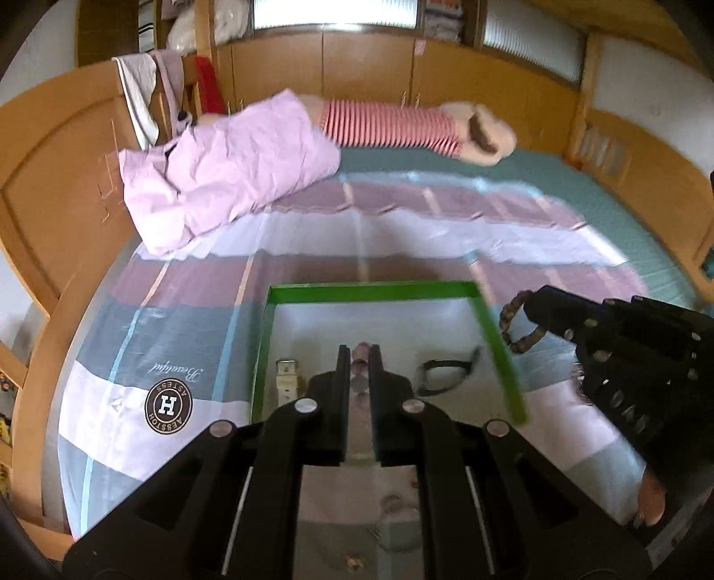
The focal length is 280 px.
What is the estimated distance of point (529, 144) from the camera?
1.16 metres

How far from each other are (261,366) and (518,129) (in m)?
1.56

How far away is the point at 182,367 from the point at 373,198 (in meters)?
0.53

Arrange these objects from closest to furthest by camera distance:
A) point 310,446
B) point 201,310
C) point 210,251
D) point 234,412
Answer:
1. point 310,446
2. point 234,412
3. point 201,310
4. point 210,251

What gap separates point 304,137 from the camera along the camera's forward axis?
0.61m

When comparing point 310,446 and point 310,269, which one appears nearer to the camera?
point 310,446

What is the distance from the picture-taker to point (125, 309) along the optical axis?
1.199 feet

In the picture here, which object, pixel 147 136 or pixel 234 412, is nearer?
pixel 234 412

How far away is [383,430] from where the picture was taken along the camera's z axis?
0.07 meters

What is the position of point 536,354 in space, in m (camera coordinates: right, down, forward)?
(0.273, 0.109, 0.342)

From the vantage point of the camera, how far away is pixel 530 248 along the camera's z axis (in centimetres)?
52.3

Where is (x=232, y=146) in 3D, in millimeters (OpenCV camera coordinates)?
(-285, -313, 526)

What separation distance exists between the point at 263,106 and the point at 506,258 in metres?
0.71

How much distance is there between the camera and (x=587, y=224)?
1.999ft

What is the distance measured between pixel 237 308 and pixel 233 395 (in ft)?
0.47

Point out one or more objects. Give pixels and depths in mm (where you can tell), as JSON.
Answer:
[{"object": "black band", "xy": [441, 374]}, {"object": "green-rimmed tray", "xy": [370, 290], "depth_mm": 344}, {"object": "white watch", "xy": [285, 379], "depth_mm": 260}, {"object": "striped plush doll", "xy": [401, 122], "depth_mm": 880}, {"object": "pink bead bracelet", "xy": [360, 357]}, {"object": "striped sheet", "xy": [187, 338], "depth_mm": 345}]

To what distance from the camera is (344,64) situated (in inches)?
34.12

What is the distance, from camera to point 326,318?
371 millimetres
